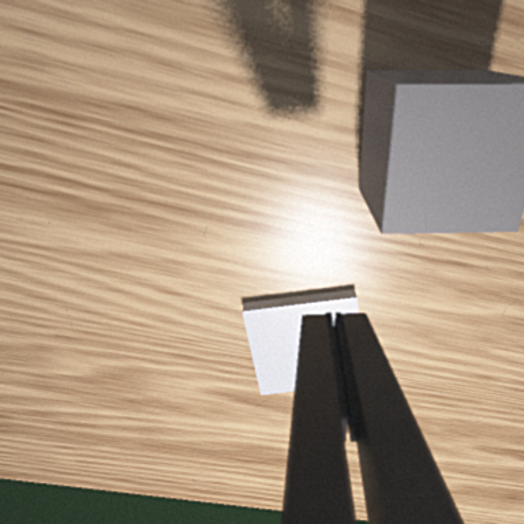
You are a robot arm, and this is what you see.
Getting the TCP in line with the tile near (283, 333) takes 1.6 cm left and 6.2 cm down.
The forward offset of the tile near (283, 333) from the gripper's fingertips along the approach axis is 7.2 cm.
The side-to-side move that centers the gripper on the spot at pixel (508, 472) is 13.4 cm right.
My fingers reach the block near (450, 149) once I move 3.8 cm right, 4.0 cm up and 3.4 cm forward.
